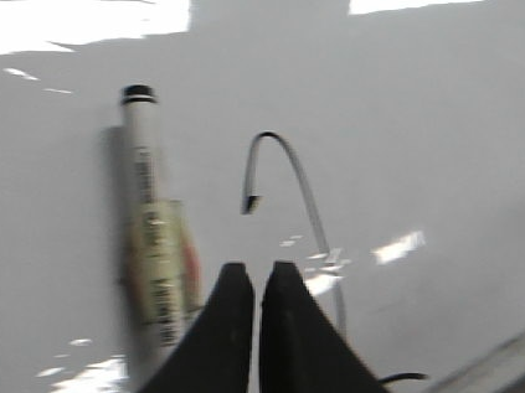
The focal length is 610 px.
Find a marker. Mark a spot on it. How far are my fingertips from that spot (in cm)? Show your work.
Where the fingertips would meet: at (257, 306), depth ≈ 11.6 cm
Marker: at (155, 259), depth ≈ 23.5 cm
Ahead = object depth − fingertip depth = 23.5 − 11.6 = 11.9 cm
Right of the fingertips ≈ -4.0 cm
Down from the fingertips ≈ 1.6 cm
Straight-line distance = √(ahead² + right² + down²) = √(11.9² + (-4.0)² + 1.6²) = 12.7 cm
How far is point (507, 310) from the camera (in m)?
0.357
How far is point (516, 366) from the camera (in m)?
0.338
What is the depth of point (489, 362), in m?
0.332
